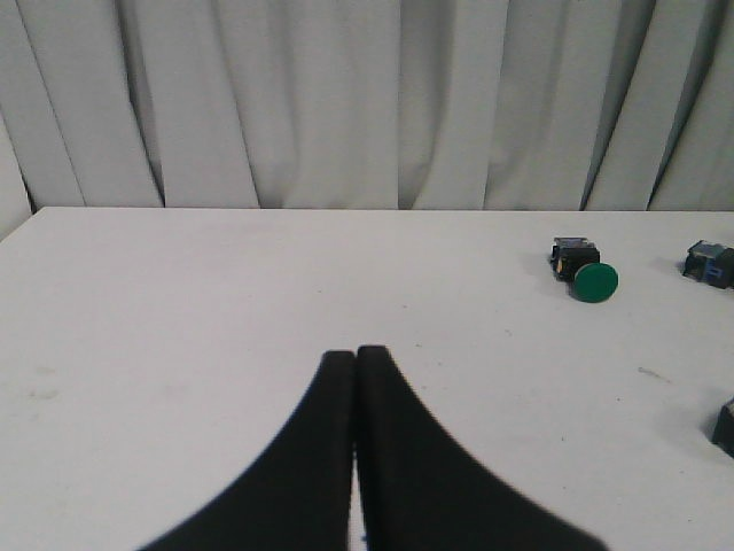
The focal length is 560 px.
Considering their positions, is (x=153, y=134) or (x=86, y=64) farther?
(x=153, y=134)

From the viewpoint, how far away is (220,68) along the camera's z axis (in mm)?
596

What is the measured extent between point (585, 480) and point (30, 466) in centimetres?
34.2

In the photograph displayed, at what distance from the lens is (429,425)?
8.4 centimetres

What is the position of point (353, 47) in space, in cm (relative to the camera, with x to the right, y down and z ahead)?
(-1.4, -20.9, 58.2)

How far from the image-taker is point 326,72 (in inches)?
23.47

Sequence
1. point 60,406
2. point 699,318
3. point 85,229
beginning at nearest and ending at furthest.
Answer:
point 60,406 → point 699,318 → point 85,229

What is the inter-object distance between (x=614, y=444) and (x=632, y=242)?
1.044 feet

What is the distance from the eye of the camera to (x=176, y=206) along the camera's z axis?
68.2cm

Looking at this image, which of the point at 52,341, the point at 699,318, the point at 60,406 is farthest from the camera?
the point at 699,318

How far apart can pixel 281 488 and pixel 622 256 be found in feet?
1.973

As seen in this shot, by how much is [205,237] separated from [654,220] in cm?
52.6

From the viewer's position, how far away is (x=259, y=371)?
432 mm

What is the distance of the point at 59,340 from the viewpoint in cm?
46.6

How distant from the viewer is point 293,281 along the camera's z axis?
0.547 m

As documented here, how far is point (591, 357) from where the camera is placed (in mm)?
455

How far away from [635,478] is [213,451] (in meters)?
0.263

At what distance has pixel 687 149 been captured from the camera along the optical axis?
64.2cm

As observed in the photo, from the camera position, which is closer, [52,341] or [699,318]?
[52,341]

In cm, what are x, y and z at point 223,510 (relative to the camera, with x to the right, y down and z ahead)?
(-1.7, 3.0, 6.6)

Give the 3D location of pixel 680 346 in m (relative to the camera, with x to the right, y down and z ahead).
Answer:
(0.257, 0.079, 0.466)

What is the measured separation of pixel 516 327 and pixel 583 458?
5.62 inches

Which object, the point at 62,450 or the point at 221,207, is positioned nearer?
the point at 62,450
